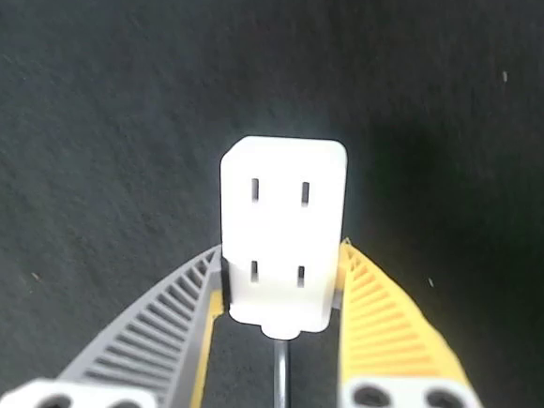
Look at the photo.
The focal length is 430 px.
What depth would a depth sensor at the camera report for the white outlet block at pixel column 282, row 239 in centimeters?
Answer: 11.2
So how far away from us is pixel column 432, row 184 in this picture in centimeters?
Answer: 15.5
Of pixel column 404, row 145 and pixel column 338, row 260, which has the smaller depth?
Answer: pixel column 338, row 260
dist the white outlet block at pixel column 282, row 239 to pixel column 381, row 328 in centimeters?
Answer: 3.2
